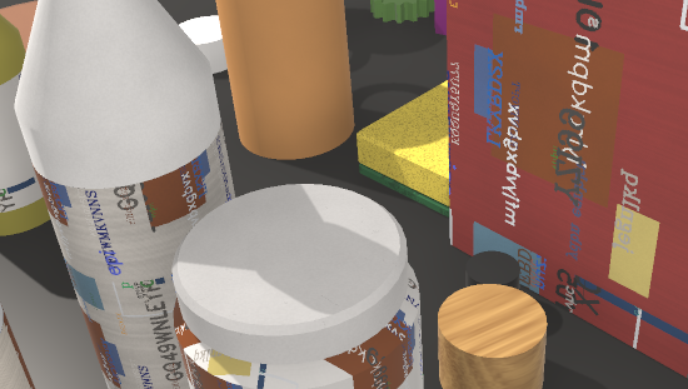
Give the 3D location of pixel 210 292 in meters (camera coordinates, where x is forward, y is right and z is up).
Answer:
(0.249, -0.038, -0.028)

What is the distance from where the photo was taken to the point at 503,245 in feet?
1.301

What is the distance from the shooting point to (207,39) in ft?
1.939

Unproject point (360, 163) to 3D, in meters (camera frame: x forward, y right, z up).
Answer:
(0.481, 0.009, 0.017)

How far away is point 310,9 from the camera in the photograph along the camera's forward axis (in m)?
0.455

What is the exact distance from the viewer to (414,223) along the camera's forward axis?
17.46 inches

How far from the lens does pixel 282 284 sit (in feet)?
0.818

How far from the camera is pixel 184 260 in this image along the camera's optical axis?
262mm

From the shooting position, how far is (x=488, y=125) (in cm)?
36.9

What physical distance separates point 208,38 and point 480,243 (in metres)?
0.273

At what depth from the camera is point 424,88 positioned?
0.557 m

